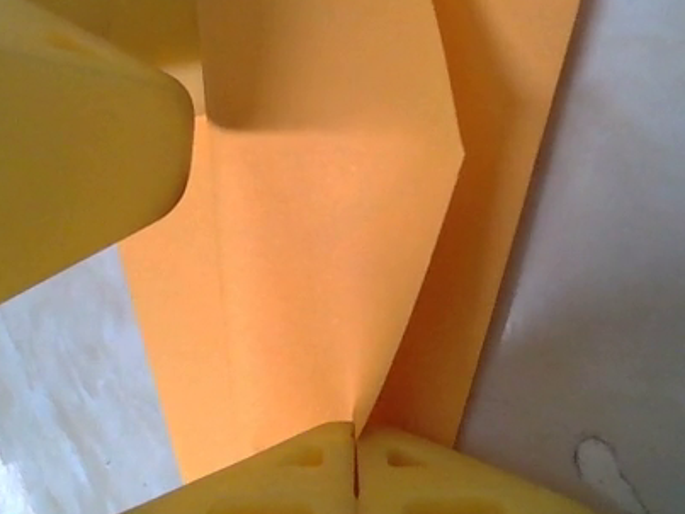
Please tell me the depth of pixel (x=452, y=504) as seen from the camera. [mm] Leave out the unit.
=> 73
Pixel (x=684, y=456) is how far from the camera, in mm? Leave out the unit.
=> 69
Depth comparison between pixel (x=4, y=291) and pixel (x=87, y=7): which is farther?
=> pixel (x=87, y=7)
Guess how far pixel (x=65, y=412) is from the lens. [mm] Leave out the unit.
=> 176
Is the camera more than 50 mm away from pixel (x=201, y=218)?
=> Yes
